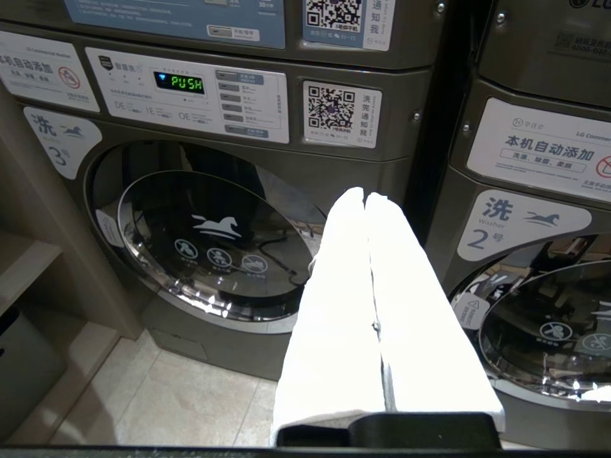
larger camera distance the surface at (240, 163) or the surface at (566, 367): surface at (566, 367)
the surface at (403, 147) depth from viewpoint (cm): 57
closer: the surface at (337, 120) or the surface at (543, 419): surface at (337, 120)
